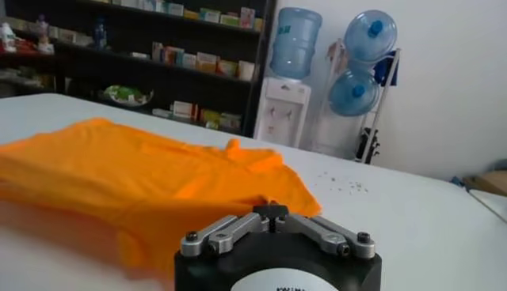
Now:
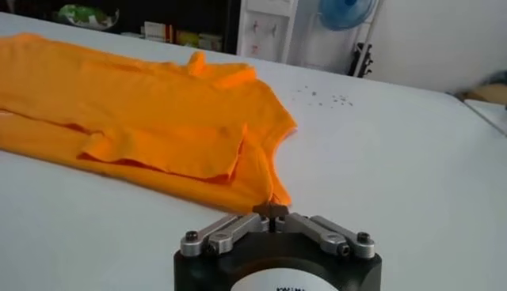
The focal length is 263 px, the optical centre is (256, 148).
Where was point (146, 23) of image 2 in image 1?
[175, 102]
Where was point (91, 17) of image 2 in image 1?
[130, 96]
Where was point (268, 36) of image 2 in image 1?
[283, 119]
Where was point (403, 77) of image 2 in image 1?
[410, 159]
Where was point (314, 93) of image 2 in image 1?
[333, 179]
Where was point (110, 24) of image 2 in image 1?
[144, 101]
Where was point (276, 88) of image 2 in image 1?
[300, 173]
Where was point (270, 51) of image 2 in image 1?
[285, 131]
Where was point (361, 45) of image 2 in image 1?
[368, 130]
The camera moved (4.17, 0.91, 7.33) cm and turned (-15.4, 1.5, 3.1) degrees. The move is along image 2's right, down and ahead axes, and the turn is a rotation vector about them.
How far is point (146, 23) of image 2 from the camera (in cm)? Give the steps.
In image 1: (175, 102)
Lens distortion: small
Corrected for the turn = (175, 102) rotated by (15.4, -1.5, -3.1) degrees = (155, 28)
Parallax in x = 155 - 146 = 9 px, too small to triangulate
Depth ≈ 171.6 cm
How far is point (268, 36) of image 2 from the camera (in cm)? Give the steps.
In image 1: (283, 119)
Lens distortion: small
Corrected for the turn = (283, 119) rotated by (15.4, -1.5, -3.1) degrees = (274, 42)
Parallax in x = 274 - 268 = 6 px, too small to triangulate
Depth ≈ 146.5 cm
